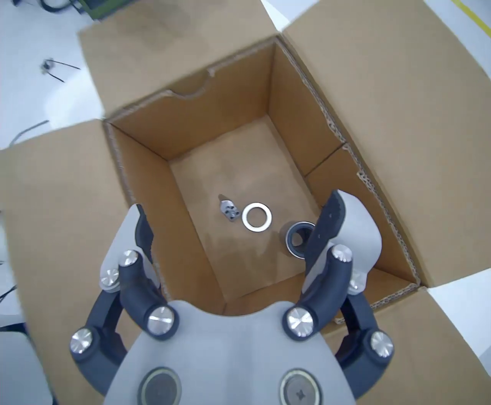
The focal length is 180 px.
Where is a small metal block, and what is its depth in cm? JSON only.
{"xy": [229, 210], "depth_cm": 32.3}
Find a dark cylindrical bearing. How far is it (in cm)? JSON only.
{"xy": [296, 239], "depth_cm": 32.1}
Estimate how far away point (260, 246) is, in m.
0.327
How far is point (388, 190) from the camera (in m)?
0.161
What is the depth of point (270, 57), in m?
0.222
